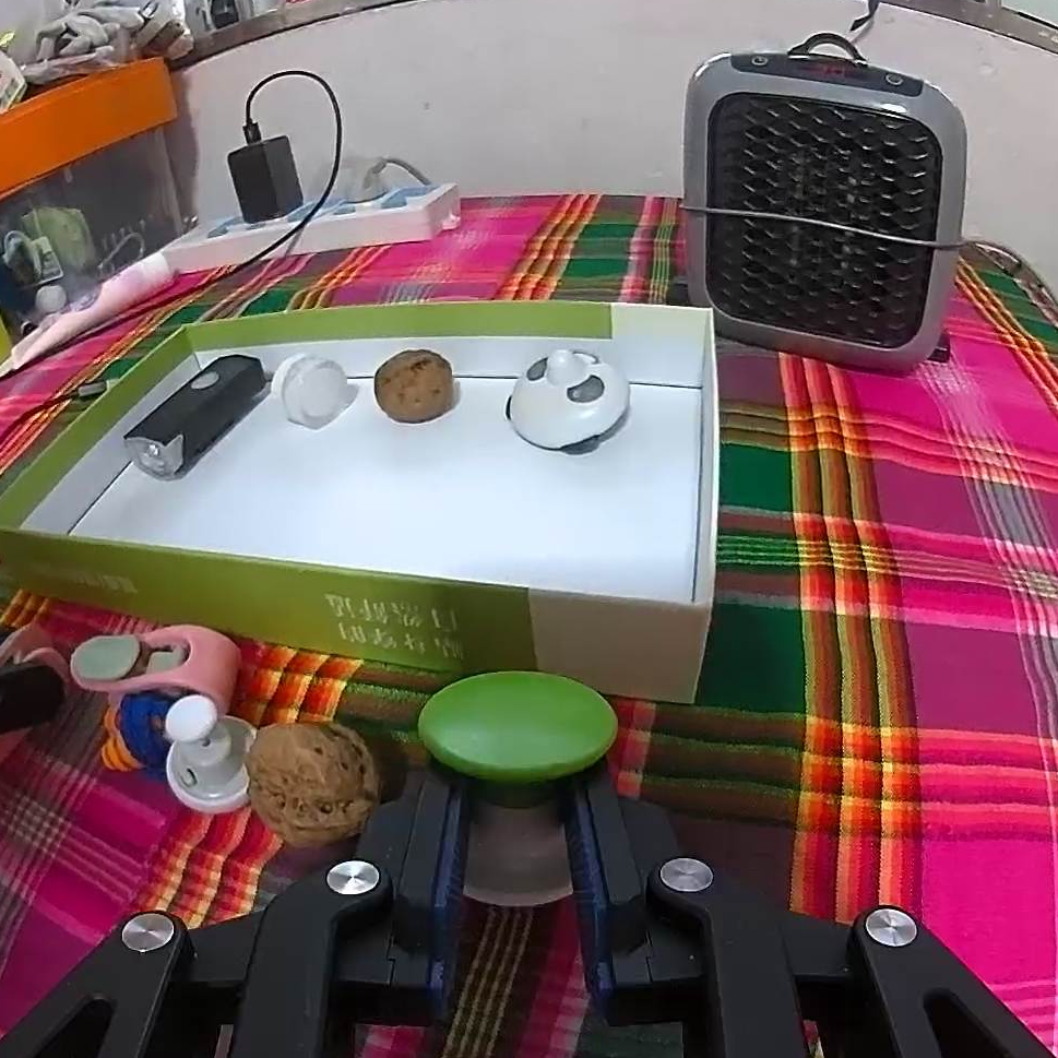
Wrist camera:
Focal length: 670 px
Seen from the camera, the green-topped knob at (x=515, y=725) lies at a depth of 10.8 centimeters.
The green-and-white shallow box is at a depth of 20.1 centimeters.
In reality, the green-topped knob at (x=515, y=725) is 3.3 centimeters wide.
The grey fan heater is at a depth of 19.7 centimeters.
The segment joining the grey fan heater at (x=825, y=164) and the green-topped knob at (x=515, y=725) has a length of 23.3 centimeters.
